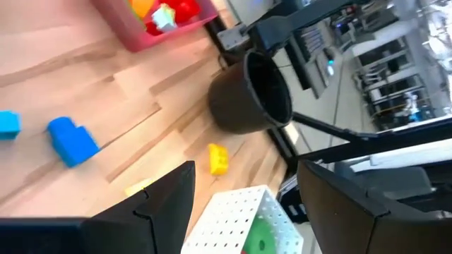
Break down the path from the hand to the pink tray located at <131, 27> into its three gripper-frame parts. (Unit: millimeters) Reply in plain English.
To touch the pink tray, the robot must shift its gripper 169 mm to the left, 84 mm up and 306 mm forward.
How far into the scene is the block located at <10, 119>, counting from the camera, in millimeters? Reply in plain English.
The z-distance from the camera to the block located at <10, 119> is 229 mm.
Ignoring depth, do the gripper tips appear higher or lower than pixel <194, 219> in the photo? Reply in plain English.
In the photo, the gripper tips appear higher than pixel <194, 219>.
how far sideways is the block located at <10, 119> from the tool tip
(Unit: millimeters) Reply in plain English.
With respect to the gripper tips, the lateral displacement of the block located at <10, 119> is 231 mm to the left.
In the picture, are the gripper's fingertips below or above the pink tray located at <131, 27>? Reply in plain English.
In the picture, the gripper's fingertips are below the pink tray located at <131, 27>.
